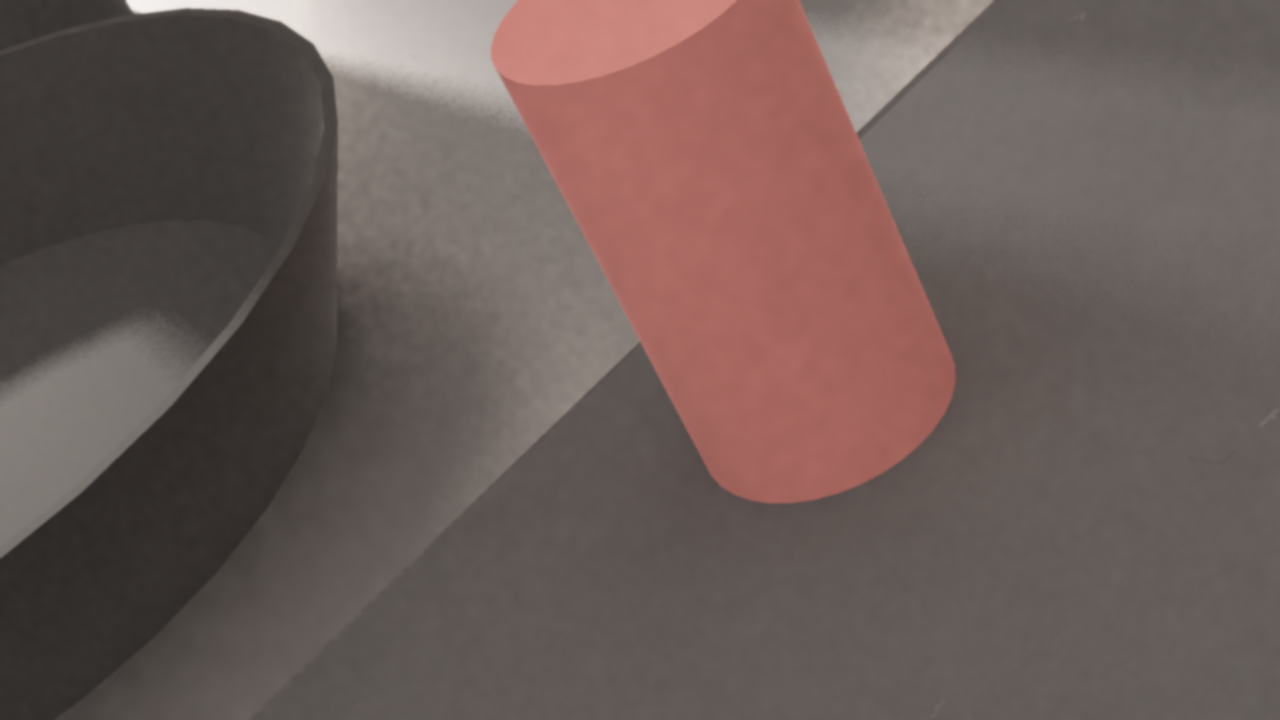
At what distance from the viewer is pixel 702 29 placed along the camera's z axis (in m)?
0.304

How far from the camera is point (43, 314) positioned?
0.509m

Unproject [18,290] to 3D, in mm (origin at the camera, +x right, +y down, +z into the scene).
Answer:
(-149, -17, 525)

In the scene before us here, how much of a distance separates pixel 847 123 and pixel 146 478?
0.132m

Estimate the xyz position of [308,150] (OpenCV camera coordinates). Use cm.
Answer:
(-6.9, -4.4, 45.7)

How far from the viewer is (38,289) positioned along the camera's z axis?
1.709 ft

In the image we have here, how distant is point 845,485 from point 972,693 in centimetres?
5.3

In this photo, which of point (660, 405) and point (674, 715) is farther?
point (660, 405)

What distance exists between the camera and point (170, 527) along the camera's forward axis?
38.2cm

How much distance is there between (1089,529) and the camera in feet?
1.049

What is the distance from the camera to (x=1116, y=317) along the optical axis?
13.97 inches

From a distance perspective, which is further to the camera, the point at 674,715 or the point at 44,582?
the point at 44,582

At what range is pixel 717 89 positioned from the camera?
30.9 cm

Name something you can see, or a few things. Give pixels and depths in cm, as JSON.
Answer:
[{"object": "cylinder", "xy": [736, 231], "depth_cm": 32.1}]

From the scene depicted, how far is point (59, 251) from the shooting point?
533 millimetres

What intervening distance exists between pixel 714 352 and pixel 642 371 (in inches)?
2.55

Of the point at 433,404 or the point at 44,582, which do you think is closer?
the point at 44,582

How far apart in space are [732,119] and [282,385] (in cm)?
12.7
